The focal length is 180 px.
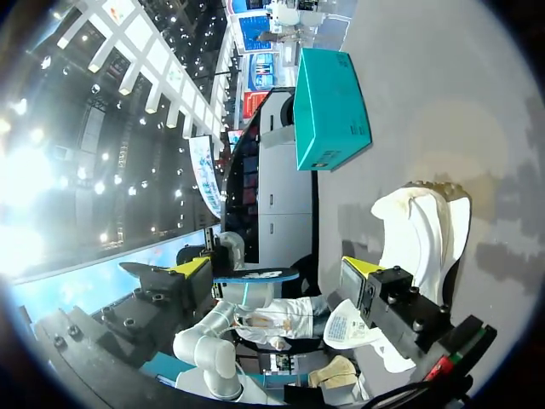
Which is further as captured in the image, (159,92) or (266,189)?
(159,92)

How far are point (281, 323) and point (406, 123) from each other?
1.496m

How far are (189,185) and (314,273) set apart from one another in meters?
5.618

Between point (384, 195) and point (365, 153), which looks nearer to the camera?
point (384, 195)

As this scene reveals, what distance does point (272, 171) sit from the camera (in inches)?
105.23

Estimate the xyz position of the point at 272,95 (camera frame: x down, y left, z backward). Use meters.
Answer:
(-1.754, 0.075, -2.774)

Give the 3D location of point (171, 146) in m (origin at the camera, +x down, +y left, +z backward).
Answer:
(-1.741, 3.676, -5.412)

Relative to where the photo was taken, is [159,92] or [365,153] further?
[159,92]

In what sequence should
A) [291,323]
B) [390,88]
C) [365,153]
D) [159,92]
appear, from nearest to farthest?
[390,88]
[365,153]
[291,323]
[159,92]

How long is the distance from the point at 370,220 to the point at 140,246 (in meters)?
6.164

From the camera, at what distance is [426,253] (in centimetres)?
12.1

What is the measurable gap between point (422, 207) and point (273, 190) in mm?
2538

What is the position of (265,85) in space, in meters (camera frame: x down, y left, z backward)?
(-4.218, 0.424, -5.944)

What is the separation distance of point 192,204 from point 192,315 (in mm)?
7142

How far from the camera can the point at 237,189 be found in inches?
110.68

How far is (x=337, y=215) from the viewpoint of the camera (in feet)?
2.130

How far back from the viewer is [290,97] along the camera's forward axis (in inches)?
108.38

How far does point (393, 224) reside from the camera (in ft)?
0.533

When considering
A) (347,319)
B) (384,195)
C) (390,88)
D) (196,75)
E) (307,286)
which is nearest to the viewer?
(347,319)

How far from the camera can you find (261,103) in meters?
2.766

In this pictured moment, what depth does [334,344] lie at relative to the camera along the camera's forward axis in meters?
0.137

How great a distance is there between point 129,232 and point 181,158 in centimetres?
320.9

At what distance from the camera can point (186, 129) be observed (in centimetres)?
588.5
